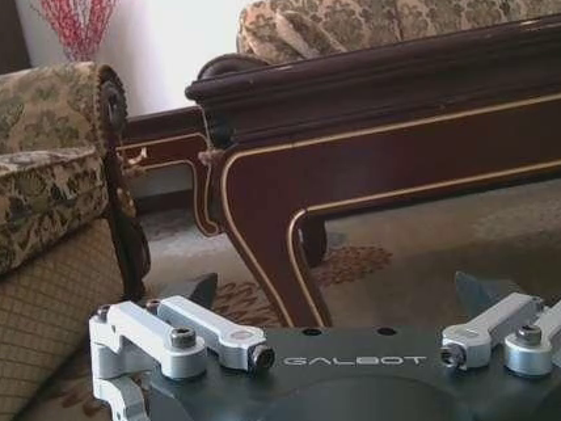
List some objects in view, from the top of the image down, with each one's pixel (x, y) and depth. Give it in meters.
1. floral cushion: [307, 38], 1.950 m
2. dark wood side table: [161, 140], 1.975 m

